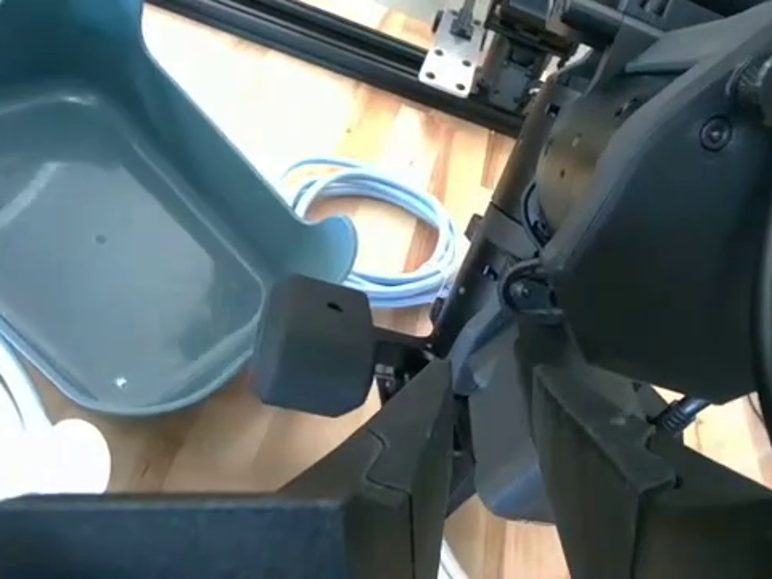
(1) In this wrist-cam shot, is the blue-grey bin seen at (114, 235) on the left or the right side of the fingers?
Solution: Left, as far as I can tell.
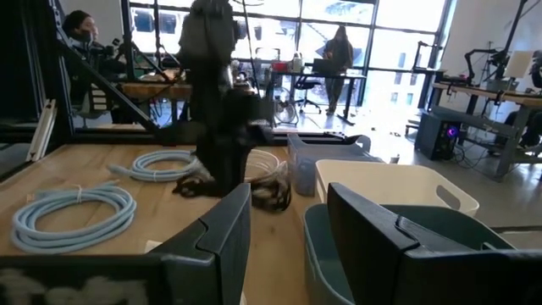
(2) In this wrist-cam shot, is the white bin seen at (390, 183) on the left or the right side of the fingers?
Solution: Right, as far as I can tell.
